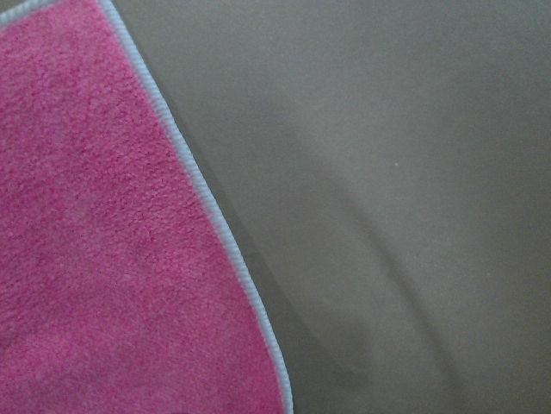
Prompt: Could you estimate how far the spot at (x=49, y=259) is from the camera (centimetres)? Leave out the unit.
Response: 18.3

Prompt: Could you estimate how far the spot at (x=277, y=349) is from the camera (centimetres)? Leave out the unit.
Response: 18.3

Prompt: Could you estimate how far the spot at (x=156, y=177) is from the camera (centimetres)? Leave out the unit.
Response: 18.3

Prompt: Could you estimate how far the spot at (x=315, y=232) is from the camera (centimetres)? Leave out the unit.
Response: 18.6

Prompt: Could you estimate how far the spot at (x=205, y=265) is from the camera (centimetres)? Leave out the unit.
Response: 18.3

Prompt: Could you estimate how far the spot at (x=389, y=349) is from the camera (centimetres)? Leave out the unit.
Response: 18.6

